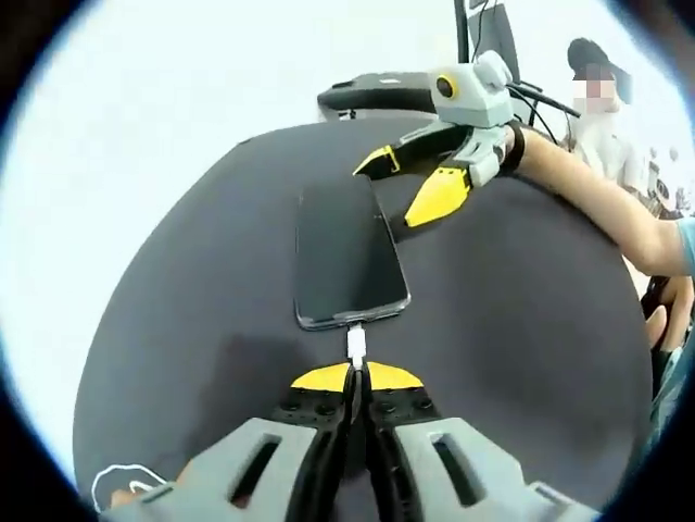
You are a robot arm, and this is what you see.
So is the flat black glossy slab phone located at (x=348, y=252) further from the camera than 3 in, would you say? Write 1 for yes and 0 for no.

1

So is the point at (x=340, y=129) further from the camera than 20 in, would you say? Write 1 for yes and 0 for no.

0

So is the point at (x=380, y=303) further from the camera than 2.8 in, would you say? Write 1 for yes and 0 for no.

1

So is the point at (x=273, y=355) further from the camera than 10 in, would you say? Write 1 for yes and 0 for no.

0

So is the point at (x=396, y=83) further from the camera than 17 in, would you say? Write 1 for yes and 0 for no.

1

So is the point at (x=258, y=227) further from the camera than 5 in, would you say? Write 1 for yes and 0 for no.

1

